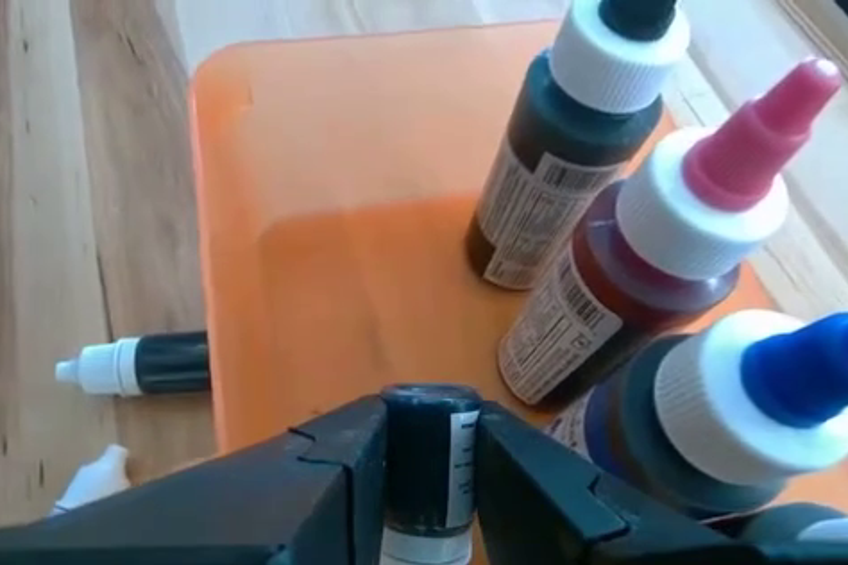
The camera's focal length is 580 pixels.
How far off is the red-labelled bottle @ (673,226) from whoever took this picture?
The red-labelled bottle @ (673,226) appears at a camera distance of 107 millimetres.

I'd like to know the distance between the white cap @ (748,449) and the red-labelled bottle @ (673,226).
The distance from the white cap @ (748,449) to the red-labelled bottle @ (673,226) is 42 millimetres.

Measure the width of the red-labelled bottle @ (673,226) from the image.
The true width of the red-labelled bottle @ (673,226) is 32 millimetres.

